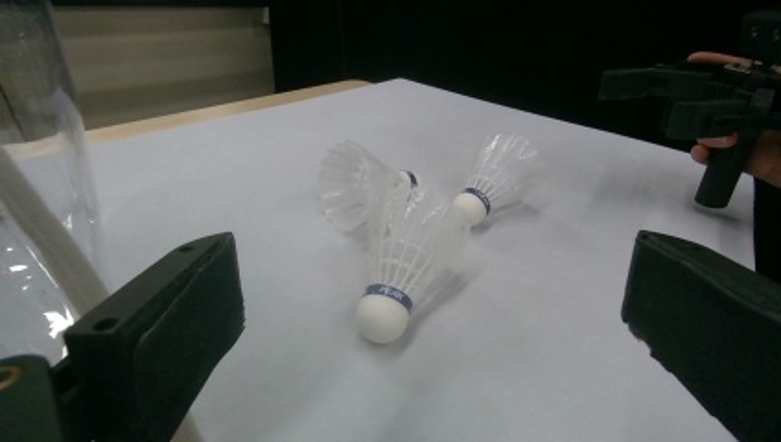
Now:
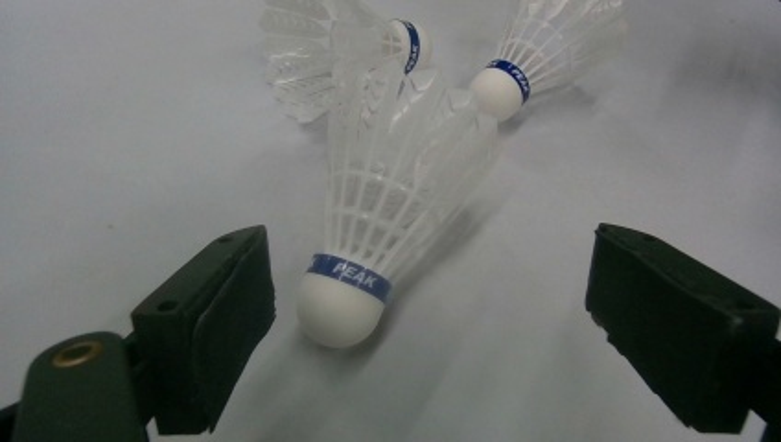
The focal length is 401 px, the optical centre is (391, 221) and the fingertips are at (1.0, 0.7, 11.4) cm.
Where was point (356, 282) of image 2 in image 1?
[393, 296]
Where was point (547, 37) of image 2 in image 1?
[496, 173]
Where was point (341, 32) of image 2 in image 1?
[372, 175]
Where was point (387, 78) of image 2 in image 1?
[401, 191]
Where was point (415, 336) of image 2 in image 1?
[432, 342]
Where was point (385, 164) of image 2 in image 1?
[404, 234]
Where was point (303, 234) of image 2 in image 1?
[353, 291]
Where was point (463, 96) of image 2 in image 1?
[443, 198]
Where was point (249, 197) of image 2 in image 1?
[316, 273]
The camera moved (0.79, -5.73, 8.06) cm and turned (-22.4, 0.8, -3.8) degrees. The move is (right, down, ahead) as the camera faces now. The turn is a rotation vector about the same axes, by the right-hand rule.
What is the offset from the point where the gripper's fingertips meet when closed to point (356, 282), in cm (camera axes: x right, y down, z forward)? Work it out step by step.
Same point in image 1: (393, 296)
Lens distortion: small
Corrected for the turn = (393, 296) rotated by (22.4, -0.8, 3.8) degrees = (388, 137)
Parallax in y = 137 - 282 = -145 px
Pixels from centre = 137 - 221 = -84 px
Depth = (focal length * move down - pixels from centre * move ahead) / parallax = (401 * (-5.73) - (-84) * 8.06) / (-145) = (-2297.73 - (-677.04)) / (-145) = -1620.69 / (-145) = 11.2 cm
Right of the camera = (x - centre x) * depth / focal length = (356 - 391) * 11.2 / 401 = -1.0 cm
Down from the camera = (y - centre y) * depth / focal length = (282 - 221) * 11.2 / 401 = 1.7 cm
Offset = (right, down, depth) - fingertips = (-1.0, 1.7, 11.2) - (1.0, 0.7, 11.4) = (-2.0, 1.0, -0.2) cm
Between the fingers? yes
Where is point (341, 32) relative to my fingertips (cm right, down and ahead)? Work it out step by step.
Same point in image 1: (372, 175)
Lens distortion: small
Corrected for the turn = (372, 175) rotated by (22.4, -0.8, 3.8) degrees = (373, -2)
Parallax in y = -2 - 32 = -34 px
Pixels from centre = -2 - 221 = -223 px
Depth = (focal length * move down - pixels from centre * move ahead) / parallax = (401 * (-5.73) - (-223) * 8.06) / (-34) = (-2297.73 - (-1797.38)) / (-34) = -500.35 / (-34) = 14.7 cm
Right of the camera = (x - centre x) * depth / focal length = (341 - 391) * 14.7 / 401 = -1.8 cm
Down from the camera = (y - centre y) * depth / focal length = (32 - 221) * 14.7 / 401 = -6.9 cm
Offset = (right, down, depth) - fingertips = (-1.8, -6.9, 14.7) - (1.0, 0.7, 11.4) = (-2.8, -7.6, 3.3) cm
Between the fingers? no
